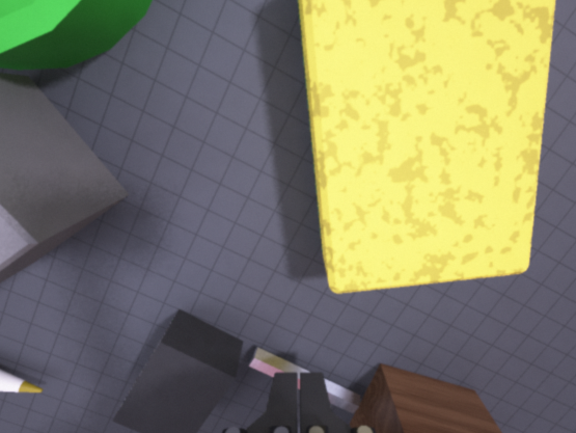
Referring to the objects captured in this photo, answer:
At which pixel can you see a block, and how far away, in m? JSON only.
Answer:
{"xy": [181, 381], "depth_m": 0.136}

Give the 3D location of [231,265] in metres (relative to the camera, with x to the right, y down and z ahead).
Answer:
(-0.024, 0.021, 0.145)

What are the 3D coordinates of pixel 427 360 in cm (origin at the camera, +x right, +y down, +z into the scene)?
(6.6, 6.8, 15.9)

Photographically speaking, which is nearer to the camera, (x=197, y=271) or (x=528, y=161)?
(x=528, y=161)

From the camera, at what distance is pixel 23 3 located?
0.371ft

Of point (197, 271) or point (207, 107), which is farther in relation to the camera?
point (197, 271)

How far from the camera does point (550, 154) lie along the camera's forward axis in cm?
12.8

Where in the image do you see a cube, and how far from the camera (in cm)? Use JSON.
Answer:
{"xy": [26, 179], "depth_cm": 9.6}

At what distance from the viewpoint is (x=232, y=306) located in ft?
0.49

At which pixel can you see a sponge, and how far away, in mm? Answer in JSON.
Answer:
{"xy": [424, 115], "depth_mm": 93}

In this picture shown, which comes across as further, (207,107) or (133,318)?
(133,318)

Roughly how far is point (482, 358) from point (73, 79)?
208 millimetres

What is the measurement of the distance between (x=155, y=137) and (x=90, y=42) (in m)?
0.04

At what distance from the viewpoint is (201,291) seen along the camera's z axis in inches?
5.85

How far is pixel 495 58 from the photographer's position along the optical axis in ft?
0.29

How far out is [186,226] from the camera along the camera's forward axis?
140mm

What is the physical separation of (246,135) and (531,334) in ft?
0.52

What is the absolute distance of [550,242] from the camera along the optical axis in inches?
5.50

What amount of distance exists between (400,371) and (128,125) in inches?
6.18

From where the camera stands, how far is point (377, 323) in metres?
0.15
